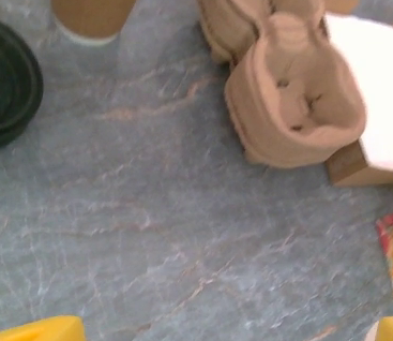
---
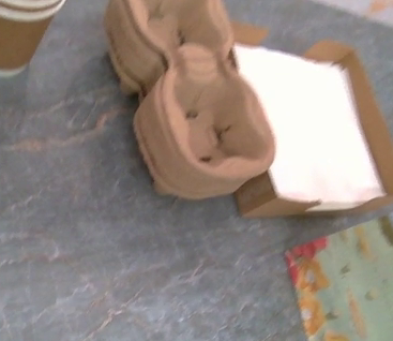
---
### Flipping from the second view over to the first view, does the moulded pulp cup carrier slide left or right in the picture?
right

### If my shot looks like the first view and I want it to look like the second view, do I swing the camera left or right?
right

